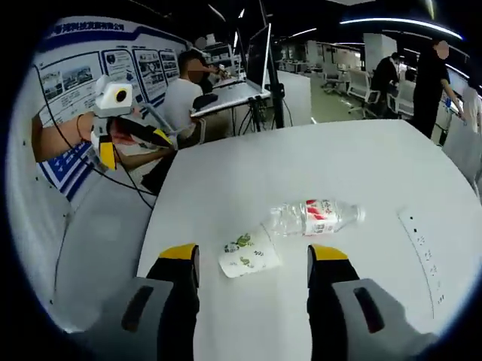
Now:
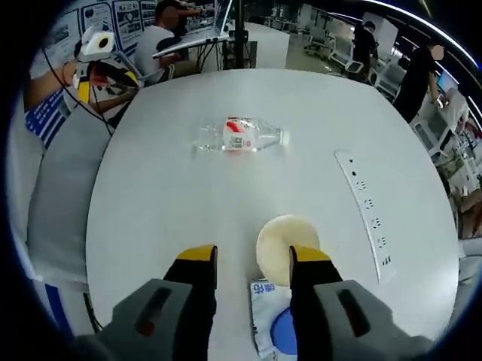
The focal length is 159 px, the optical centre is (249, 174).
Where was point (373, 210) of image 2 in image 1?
[432, 259]
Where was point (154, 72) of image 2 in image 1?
[186, 127]
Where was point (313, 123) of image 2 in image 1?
[374, 185]
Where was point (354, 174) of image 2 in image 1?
[415, 230]
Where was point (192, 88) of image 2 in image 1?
[241, 154]
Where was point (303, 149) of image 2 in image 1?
[372, 218]
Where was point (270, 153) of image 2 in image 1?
[346, 231]
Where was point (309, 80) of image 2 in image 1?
[354, 132]
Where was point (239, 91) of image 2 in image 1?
[294, 157]
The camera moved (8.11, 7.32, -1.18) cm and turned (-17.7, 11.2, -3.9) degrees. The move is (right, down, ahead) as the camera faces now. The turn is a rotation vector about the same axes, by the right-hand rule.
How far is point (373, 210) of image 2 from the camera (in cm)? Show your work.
In image 1: (432, 259)
Lens distortion: too large to triangulate
Depth ≈ 24.1 cm
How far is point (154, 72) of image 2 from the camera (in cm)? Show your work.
In image 1: (186, 127)
Lens distortion: too large to triangulate
Depth ≈ 94.9 cm
